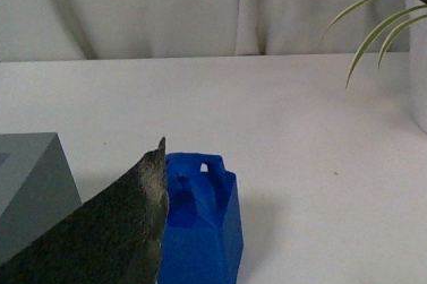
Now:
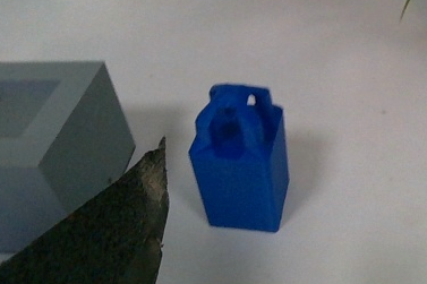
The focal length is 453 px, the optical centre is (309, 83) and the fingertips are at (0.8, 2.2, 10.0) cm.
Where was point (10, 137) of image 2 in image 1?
out of view
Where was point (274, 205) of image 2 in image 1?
[228, 272]
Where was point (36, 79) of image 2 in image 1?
out of view
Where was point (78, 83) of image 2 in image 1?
[28, 155]
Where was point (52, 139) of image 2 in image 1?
out of view
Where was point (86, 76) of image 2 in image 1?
[37, 148]
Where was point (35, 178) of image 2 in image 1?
out of view
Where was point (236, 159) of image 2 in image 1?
[189, 228]
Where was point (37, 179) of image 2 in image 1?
out of view
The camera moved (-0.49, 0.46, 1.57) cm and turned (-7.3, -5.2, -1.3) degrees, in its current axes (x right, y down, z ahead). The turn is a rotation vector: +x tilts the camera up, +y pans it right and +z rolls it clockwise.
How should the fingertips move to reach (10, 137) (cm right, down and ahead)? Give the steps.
Same point in image 1: out of view, so can't triangulate
Depth ≈ 25.2 cm
Right of the camera ≈ -16.9 cm
Down from the camera ≈ 3.0 cm
From the fingertips = (right, down, depth) - fingertips = (-16.9, 3.0, 25.2) - (0.8, 2.2, 10.0) = (-17.7, 0.8, 15.2) cm
Between the fingers? no
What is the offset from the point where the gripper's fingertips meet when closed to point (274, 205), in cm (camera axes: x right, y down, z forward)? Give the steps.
Same point in image 1: (228, 272)
Lens distortion: small
Corrected for the turn = (228, 272) rotated by (7.3, 5.2, 1.3) degrees = (269, 204)
Disparity in x = 269 - 274 = -5 px, too small to triangulate
Depth ≈ 26.8 cm
Right of the camera = (x - centre x) · depth / focal length = (274 - 309) · 26.8 / 453 = -2.1 cm
Down from the camera = (y - centre y) · depth / focal length = (205 - 83) · 26.8 / 453 = 7.2 cm
From the fingertips = (right, down, depth) - fingertips = (-2.1, 7.2, 26.8) - (0.8, 2.2, 10.0) = (-2.9, 5.0, 16.8) cm
Between the fingers? no
